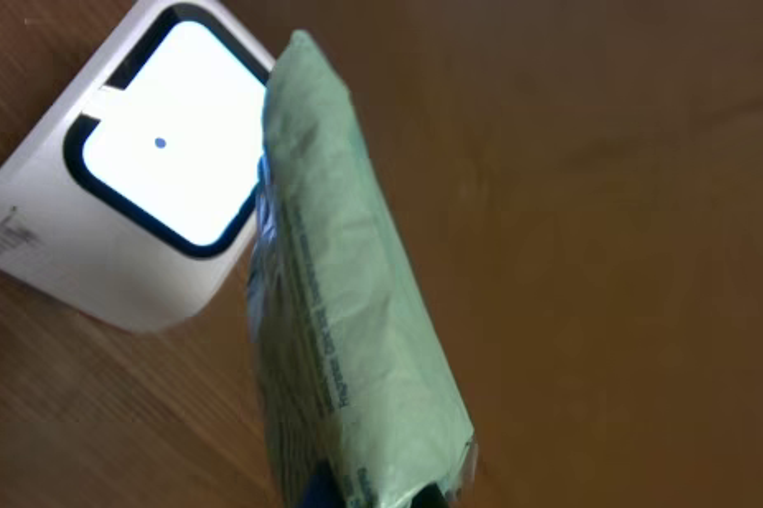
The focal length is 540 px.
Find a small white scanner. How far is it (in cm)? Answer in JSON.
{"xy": [107, 216], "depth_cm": 19.4}
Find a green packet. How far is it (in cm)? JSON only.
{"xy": [365, 409], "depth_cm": 8.4}
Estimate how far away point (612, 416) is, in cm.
36.9
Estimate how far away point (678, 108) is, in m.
0.230
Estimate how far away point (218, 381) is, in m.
0.286
